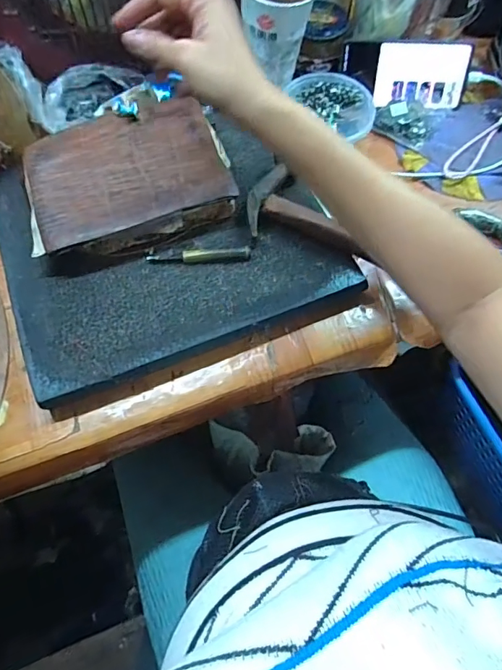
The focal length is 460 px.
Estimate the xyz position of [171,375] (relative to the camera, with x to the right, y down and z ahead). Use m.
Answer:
(-0.079, 0.040, 0.459)

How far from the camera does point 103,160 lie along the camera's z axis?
1.587 feet

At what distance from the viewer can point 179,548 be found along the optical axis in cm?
58.0

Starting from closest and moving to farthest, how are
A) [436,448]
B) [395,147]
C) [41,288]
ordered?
[41,288]
[395,147]
[436,448]

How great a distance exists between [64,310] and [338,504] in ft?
1.055

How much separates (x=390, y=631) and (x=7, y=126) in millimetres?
585

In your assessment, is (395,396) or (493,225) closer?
(493,225)

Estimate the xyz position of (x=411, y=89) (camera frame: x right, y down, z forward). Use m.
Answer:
(0.209, -0.320, 0.598)

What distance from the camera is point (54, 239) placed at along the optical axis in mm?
441

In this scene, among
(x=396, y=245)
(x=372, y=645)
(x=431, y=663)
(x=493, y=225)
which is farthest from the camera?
(x=493, y=225)

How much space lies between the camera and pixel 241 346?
470 millimetres

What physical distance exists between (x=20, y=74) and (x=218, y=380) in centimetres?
41.6

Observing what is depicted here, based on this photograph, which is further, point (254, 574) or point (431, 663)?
point (254, 574)

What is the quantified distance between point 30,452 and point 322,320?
0.312 metres

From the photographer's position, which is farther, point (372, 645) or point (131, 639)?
point (131, 639)

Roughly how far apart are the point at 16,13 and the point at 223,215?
32.3 cm

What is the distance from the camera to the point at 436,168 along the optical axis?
1.862 feet

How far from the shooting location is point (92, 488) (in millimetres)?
1056

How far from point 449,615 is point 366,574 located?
2.32 inches

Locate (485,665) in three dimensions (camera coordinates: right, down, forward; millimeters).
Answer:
(104, 147, 204)

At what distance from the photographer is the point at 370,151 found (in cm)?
58.7

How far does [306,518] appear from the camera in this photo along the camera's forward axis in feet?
1.352

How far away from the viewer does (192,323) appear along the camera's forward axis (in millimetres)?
449
